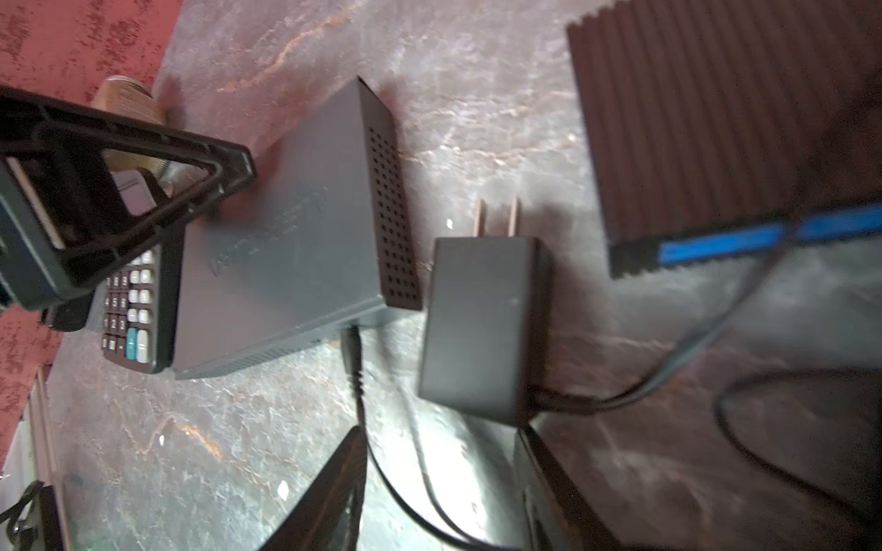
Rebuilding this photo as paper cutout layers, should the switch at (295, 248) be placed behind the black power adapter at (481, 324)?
yes
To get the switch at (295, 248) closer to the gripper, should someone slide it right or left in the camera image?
right
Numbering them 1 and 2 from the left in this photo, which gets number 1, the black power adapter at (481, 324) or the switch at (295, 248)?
the switch
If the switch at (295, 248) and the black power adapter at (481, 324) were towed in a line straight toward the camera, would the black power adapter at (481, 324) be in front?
yes
